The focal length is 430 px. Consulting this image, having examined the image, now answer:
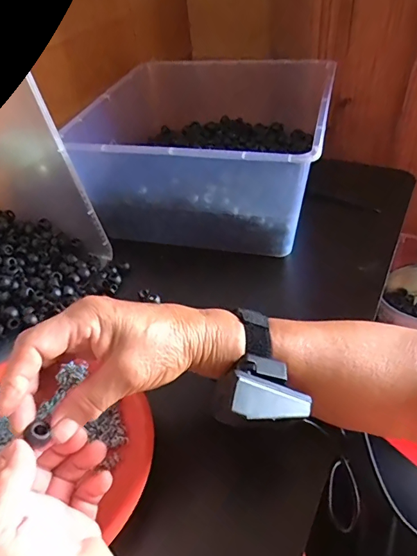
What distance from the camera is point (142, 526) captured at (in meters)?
0.361

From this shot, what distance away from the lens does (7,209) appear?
1.783 feet

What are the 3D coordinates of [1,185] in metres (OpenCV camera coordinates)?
(-0.258, -0.115, 0.532)

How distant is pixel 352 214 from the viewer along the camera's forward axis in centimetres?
56.4

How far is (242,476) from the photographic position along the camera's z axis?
371 mm

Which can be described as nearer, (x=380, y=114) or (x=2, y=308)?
(x=2, y=308)

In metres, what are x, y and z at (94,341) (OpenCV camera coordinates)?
(-0.071, 0.040, 0.265)

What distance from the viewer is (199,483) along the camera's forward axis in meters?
0.375

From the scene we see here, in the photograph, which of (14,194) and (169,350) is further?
(14,194)

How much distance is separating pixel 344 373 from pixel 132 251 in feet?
1.048

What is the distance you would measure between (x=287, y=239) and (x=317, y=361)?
0.701 feet

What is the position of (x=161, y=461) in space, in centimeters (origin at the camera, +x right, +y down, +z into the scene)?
(-4.2, 16.4, 38.2)

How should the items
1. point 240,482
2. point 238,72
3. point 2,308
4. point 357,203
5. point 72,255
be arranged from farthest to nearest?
point 238,72 → point 357,203 → point 72,255 → point 2,308 → point 240,482

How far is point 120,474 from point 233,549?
0.381 feet

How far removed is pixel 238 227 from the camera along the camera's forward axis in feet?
1.645

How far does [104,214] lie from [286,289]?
24.9 cm

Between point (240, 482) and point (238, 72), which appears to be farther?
point (238, 72)

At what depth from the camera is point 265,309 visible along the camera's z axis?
1.771 feet

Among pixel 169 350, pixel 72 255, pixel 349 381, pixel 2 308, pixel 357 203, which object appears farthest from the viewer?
pixel 357 203

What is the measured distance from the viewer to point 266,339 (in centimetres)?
31.4

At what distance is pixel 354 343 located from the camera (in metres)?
0.325

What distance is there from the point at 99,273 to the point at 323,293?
26.9 centimetres

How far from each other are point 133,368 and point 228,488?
176 mm
